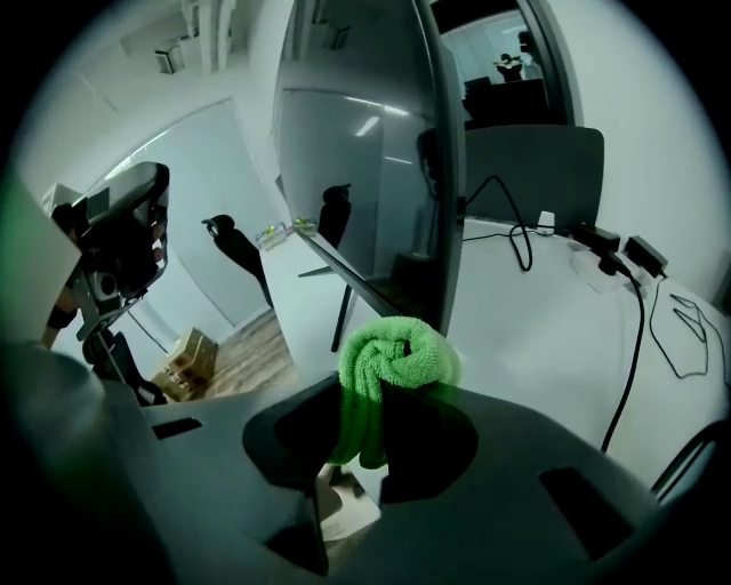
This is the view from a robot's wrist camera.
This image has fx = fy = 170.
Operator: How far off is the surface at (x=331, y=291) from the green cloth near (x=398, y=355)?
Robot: 317 mm
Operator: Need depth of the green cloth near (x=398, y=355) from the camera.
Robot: 89 mm
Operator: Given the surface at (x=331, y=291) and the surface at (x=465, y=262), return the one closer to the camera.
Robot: The surface at (x=465, y=262)
